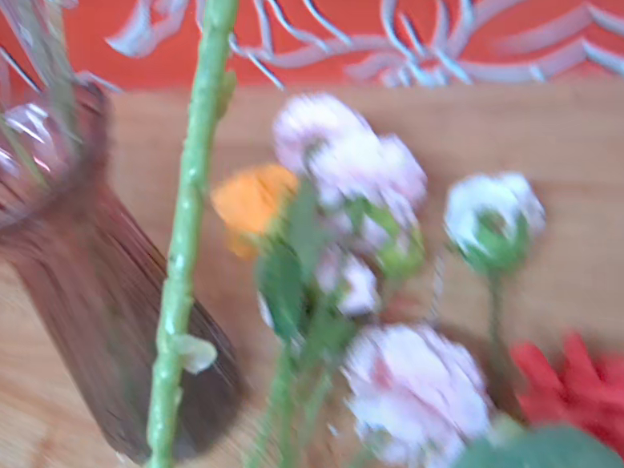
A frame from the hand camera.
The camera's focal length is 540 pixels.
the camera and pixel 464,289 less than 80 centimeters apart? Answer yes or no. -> Yes.
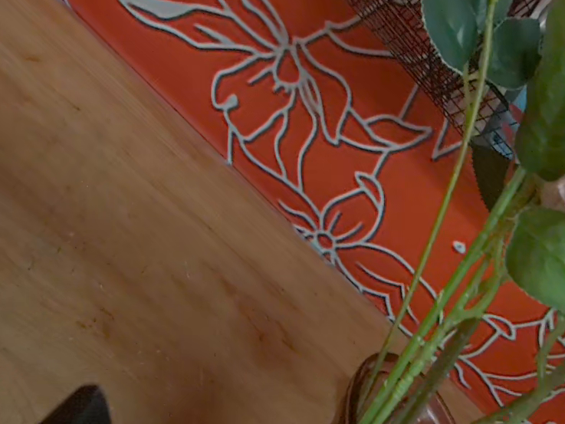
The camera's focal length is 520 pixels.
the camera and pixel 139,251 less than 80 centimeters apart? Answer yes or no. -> Yes.
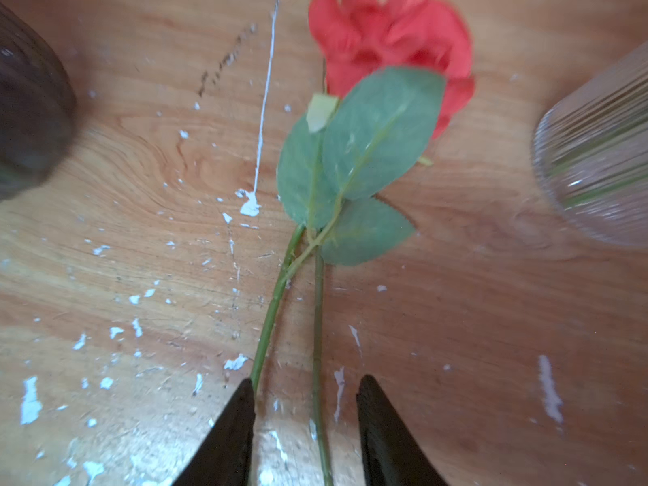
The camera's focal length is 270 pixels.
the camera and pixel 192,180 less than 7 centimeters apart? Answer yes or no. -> No.
